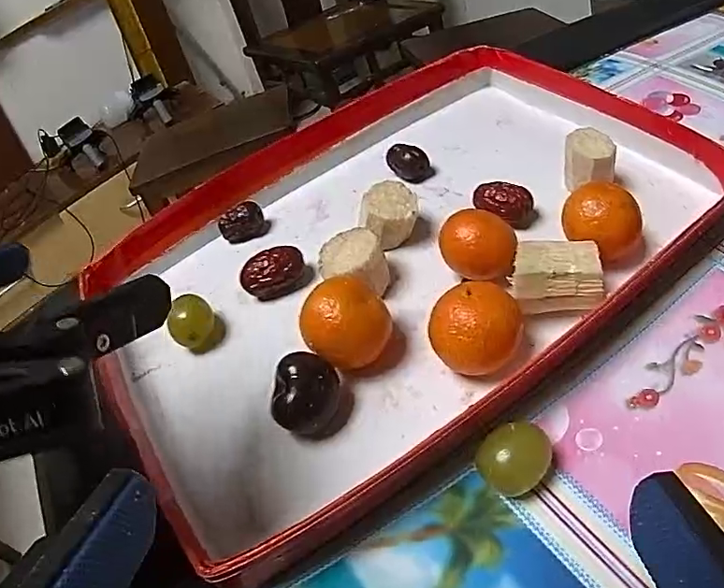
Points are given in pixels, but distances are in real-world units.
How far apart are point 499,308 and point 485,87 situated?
0.760 ft

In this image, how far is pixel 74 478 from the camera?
232mm

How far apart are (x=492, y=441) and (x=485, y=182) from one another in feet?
0.54

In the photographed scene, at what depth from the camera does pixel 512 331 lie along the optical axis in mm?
205

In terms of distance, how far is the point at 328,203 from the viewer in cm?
32.3

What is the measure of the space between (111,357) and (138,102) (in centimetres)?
163.0

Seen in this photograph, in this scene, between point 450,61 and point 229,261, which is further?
point 450,61

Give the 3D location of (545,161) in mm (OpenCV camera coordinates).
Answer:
(102, -75, 305)

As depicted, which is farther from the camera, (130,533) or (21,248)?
(21,248)

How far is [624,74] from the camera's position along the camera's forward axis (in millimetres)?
377

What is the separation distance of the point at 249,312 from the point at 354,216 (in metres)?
0.08

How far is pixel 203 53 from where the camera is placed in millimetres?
1911

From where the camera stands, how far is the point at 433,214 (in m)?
0.29

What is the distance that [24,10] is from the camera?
4.975 feet

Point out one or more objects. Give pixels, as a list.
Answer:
- red-rimmed white tray [702,214]

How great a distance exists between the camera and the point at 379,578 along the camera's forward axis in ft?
0.58

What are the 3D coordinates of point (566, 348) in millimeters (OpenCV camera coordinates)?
(74, 20, 200)

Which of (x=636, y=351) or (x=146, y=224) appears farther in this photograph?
(x=146, y=224)
